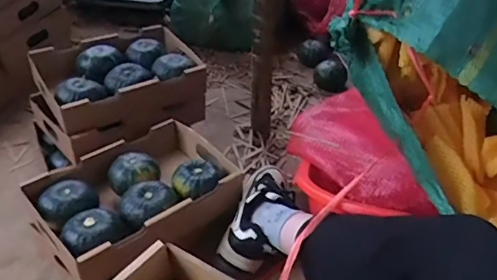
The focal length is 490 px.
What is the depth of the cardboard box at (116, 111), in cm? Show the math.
Edges: (31, 108), (206, 73)
True span ≈ 38.0 cm
Span in pixels = √((206 - 31)² + (108 - 73)²) = 178 px
Depth = focal length × true span / span in pixels = 490 × 38.0 / 178 = 104.6 cm
